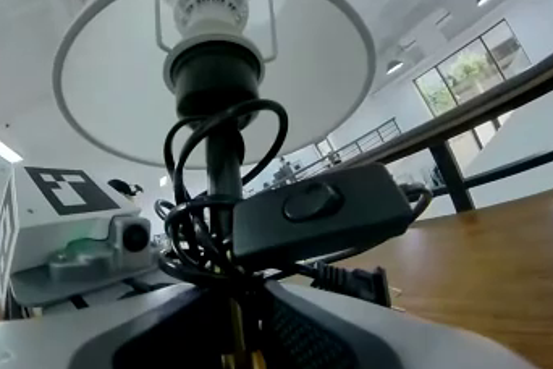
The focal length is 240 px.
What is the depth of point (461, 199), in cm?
70.1
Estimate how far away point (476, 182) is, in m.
0.66
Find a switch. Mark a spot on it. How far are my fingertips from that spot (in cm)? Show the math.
Where the fingertips would meet: pixel (234, 280), depth ~ 10.7 cm
Switch: pixel (317, 201), depth ~ 10.3 cm
Ahead = object depth - fingertip depth = 10.3 - 10.7 = -0.4 cm
Right of the fingertips ~ 3.6 cm
Down from the fingertips ~ -3.8 cm
Straight-line distance = sqrt(ahead**2 + right**2 + down**2) = sqrt((-0.4)**2 + 3.6**2 + (-3.8)**2) = 5.2 cm
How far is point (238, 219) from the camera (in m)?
0.11
